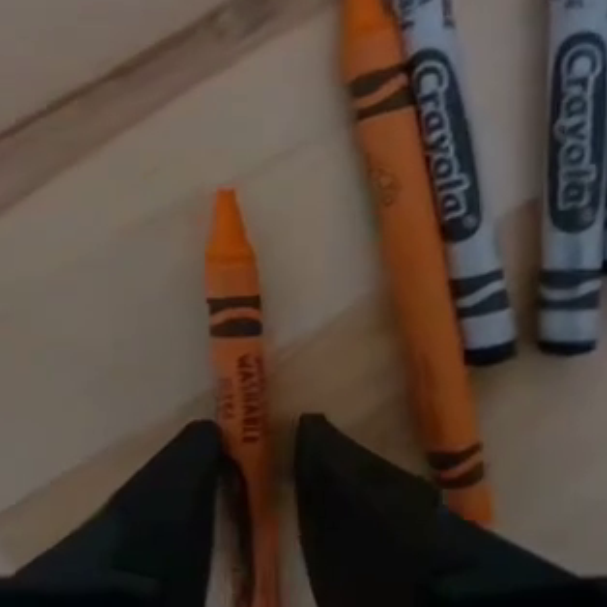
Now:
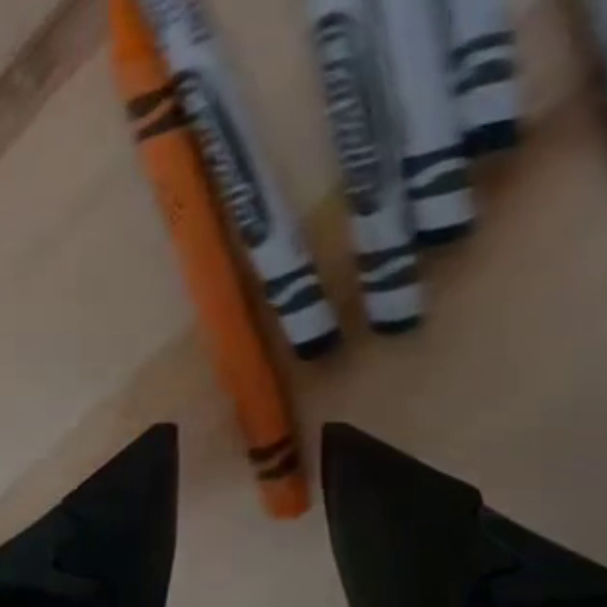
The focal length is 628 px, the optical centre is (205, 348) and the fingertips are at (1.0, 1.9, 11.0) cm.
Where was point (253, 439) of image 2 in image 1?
[436, 442]
